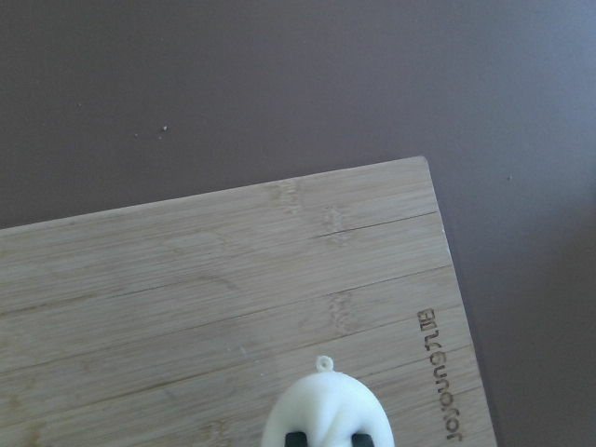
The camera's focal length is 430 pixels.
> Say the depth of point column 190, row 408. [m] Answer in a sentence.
Measured from the camera, point column 190, row 408 is 0.211 m away.
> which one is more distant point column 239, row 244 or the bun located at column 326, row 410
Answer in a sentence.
When point column 239, row 244 and the bun located at column 326, row 410 are compared by camera distance, the farther is point column 239, row 244.
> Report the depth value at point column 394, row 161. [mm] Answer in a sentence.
Measured from the camera, point column 394, row 161 is 254 mm away.
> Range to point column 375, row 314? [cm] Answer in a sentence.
Point column 375, row 314 appears at a camera distance of 23.6 cm.
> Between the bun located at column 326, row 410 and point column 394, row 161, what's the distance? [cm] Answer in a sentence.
As the crow flies, the bun located at column 326, row 410 to point column 394, row 161 is 15.1 cm.
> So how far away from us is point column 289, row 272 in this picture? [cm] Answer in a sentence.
The camera sees point column 289, row 272 at a depth of 23.0 cm.
